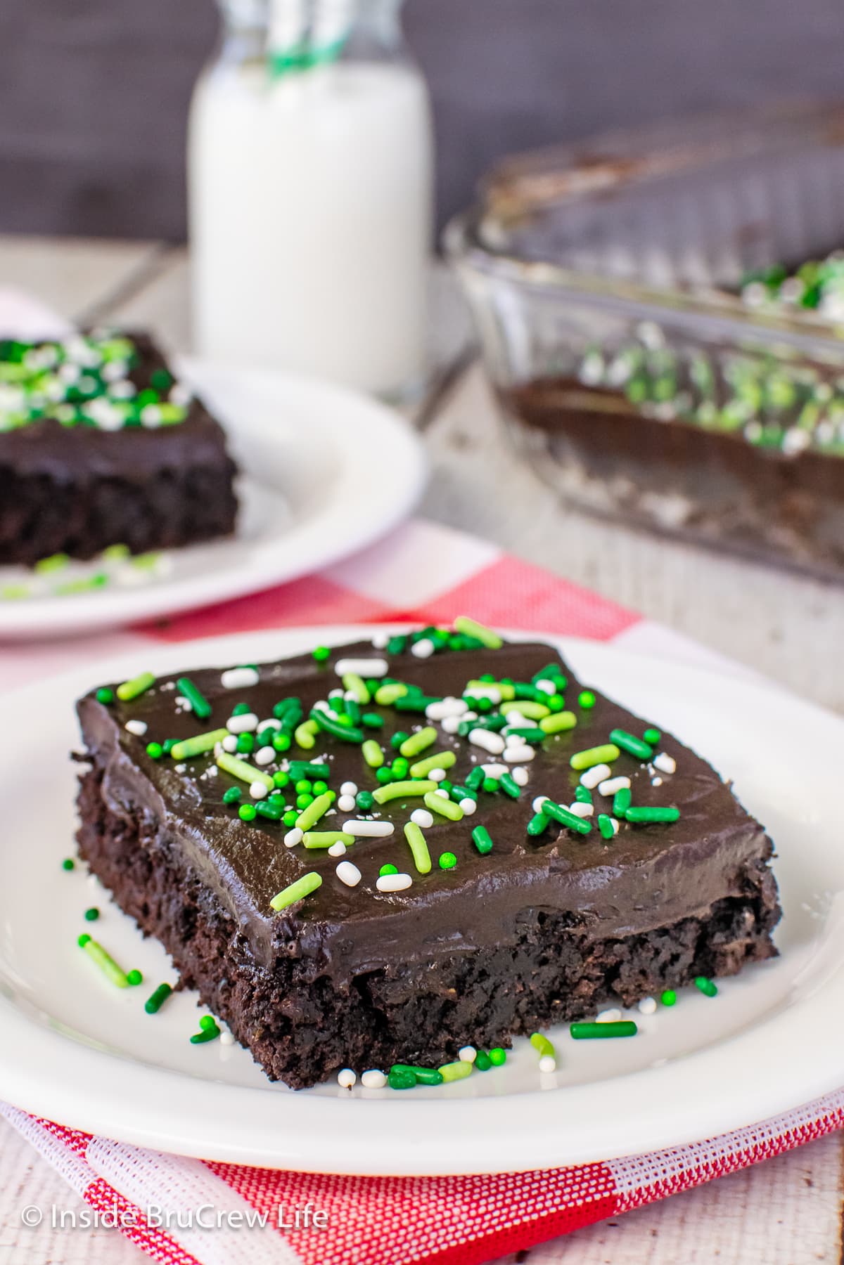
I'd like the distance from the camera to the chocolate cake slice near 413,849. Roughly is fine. ~27 cm
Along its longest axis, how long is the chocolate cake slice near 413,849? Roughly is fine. ~9 cm
